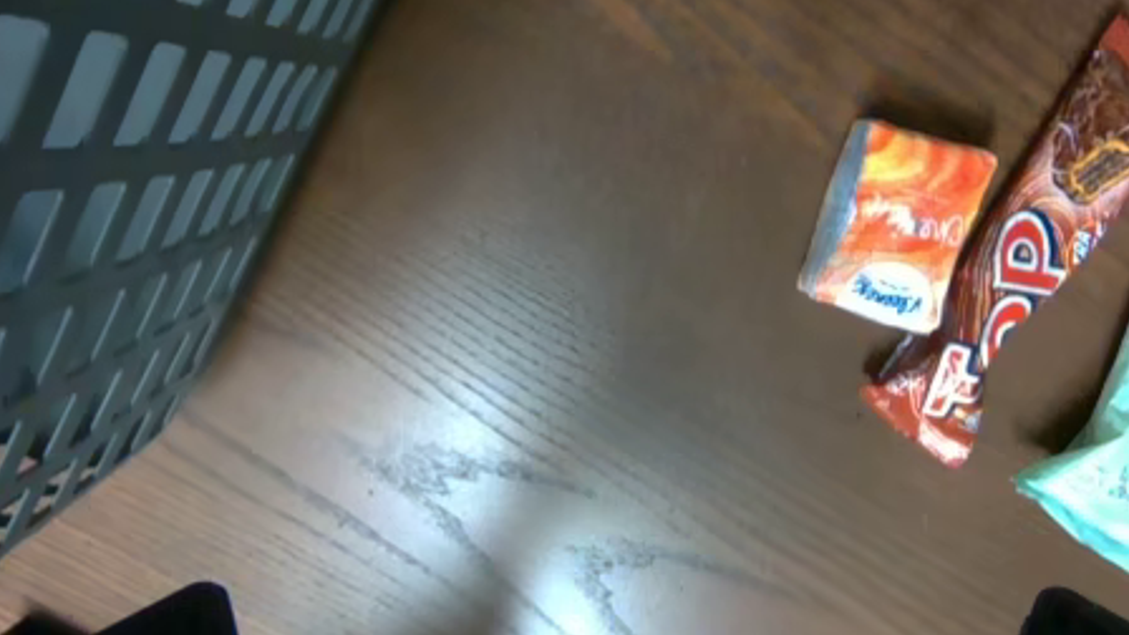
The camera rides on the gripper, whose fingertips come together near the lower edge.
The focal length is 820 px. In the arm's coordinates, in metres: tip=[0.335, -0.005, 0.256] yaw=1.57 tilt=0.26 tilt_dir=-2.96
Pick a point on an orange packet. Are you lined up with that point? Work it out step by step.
Orange packet: at (908, 182)
Going straight down, the gripper lands at: (647, 296)
Gap right in the image ~ 0.098 m
Gap up in the image ~ 0.051 m
Image right, in the arm's axes = (cos(yaw), sin(yaw)) = (cos(1.57), sin(1.57)) = (0.001, 1.000)
Image up, in the arm's axes = (-sin(yaw), cos(yaw)) = (-1.000, 0.001)
Move = gap right * image right + gap up * image up = 0.098 * (0.001, 1.000) + 0.051 * (-1.000, 0.001) = (-0.051, 0.098) m
Goal = tip + move = (0.335, -0.005) + (-0.051, 0.098) = (0.284, 0.093) m
Length of the move = sqrt((-0.051)**2 + 0.098**2) = 0.110 m
Lined up (within 0.02 m)? 0.110 >= 0.02, so no
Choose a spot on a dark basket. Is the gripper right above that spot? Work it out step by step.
Dark basket: at (86, 44)
Going straight down, the gripper lands at: (647, 296)
Gap right in the image ~ -0.113 m
Gap up in the image ~ 0.077 m
Image right, in the arm's axes = (cos(yaw), sin(yaw)) = (cos(1.57), sin(1.57)) = (0.001, 1.000)
Image up, in the arm's axes = (-sin(yaw), cos(yaw)) = (-1.000, 0.001)
Move = gap right * image right + gap up * image up = -0.113 * (0.001, 1.000) + 0.077 * (-1.000, 0.001) = (-0.077, -0.113) m
Goal = tip + move = (0.335, -0.005) + (-0.077, -0.113) = (0.258, -0.118) m
Length of the move = sqrt((-0.077)**2 + (-0.113)**2) = 0.137 m
Lined up (within 0.02 m)? 0.137 >= 0.02, so no
